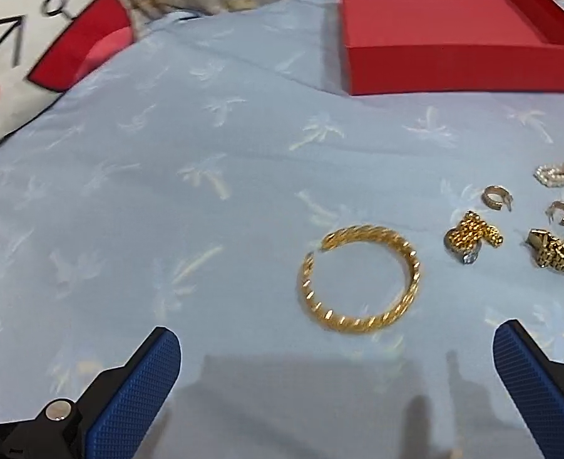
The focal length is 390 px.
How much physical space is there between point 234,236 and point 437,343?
124 millimetres

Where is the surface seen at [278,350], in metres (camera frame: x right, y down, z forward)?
(-0.003, 0.054, 0.168)

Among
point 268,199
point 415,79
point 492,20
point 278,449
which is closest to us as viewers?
point 278,449

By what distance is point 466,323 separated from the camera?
0.519 ft

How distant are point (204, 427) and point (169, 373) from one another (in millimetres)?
55

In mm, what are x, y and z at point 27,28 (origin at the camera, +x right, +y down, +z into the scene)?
(-330, -241, 357)

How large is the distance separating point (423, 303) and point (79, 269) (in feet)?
0.662

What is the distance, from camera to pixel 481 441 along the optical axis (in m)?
0.121

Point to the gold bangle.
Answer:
(360, 278)

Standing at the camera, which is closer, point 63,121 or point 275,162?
point 275,162

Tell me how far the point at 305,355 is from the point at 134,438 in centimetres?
9.4

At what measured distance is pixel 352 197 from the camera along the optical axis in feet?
0.743

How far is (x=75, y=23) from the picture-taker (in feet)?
1.320

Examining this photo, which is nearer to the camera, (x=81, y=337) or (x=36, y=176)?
(x=81, y=337)

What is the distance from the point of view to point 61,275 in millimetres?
220

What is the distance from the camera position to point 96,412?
0.240ft

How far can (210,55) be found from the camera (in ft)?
1.302

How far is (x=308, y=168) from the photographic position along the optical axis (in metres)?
0.252
